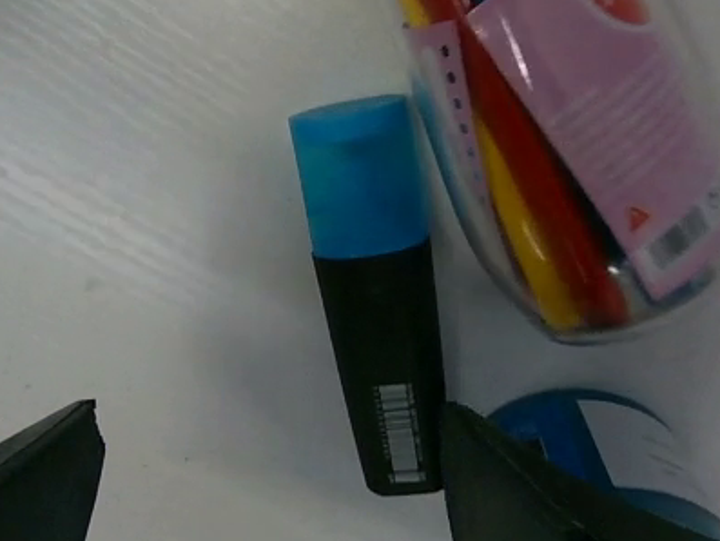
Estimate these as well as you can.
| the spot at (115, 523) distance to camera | 9 in. |
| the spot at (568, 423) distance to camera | 7 in. |
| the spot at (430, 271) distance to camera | 7 in. |
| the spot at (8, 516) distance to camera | 4 in. |
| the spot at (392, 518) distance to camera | 8 in. |
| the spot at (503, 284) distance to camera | 6 in. |
